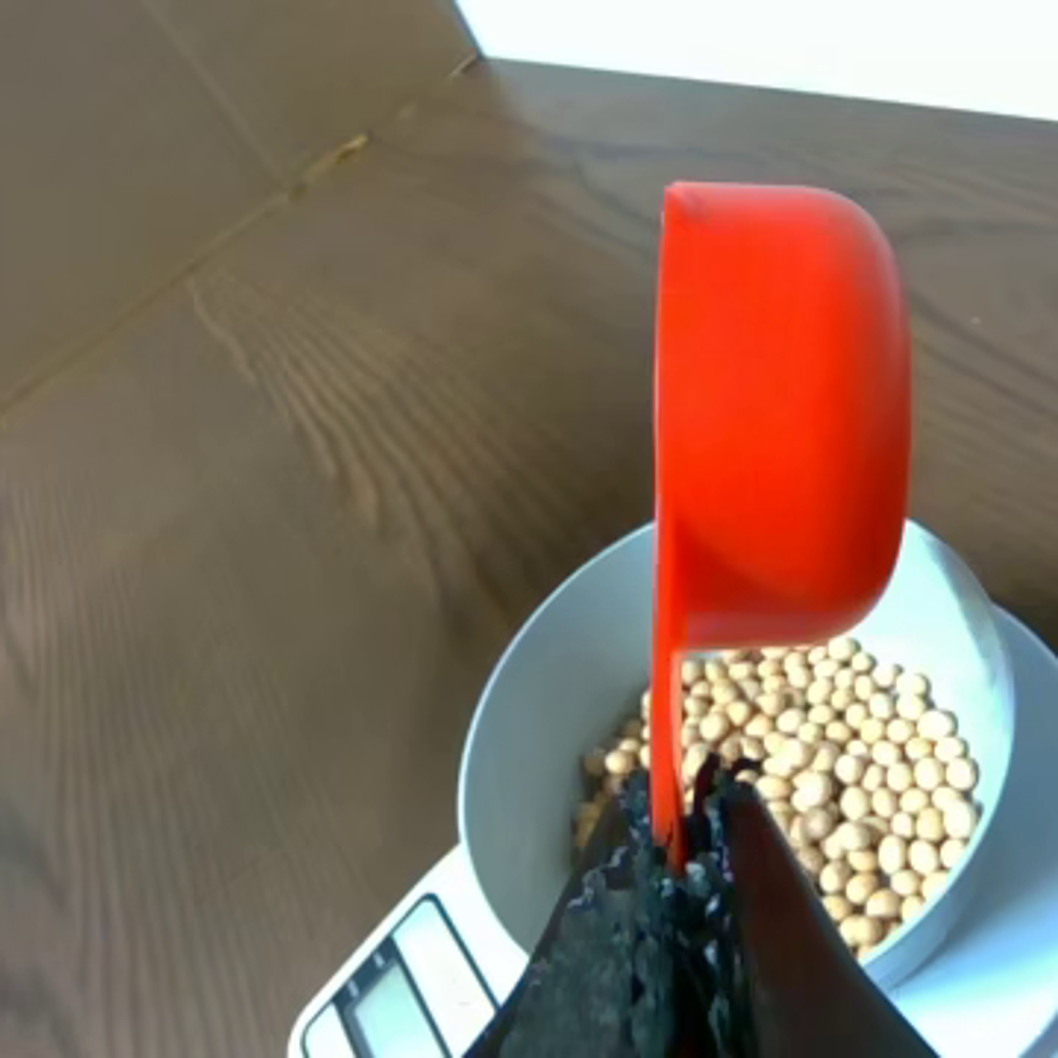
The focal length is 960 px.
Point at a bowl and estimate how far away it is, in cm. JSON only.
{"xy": [568, 677], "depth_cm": 23.8}
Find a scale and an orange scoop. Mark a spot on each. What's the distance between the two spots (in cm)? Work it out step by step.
Scale: at (1027, 985), depth ≈ 18.3 cm
Orange scoop: at (786, 348), depth ≈ 10.0 cm
Gap in the image plane ≈ 12.3 cm
Depth gap = 18.3 − 10.0 = 8.3 cm
Total distance = √(gap in the image plane² + depth gap²) = √(12.3² + 8.3²) = 14.8 cm
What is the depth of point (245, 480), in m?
0.529
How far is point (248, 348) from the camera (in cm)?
65.2
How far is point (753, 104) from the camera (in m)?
0.578
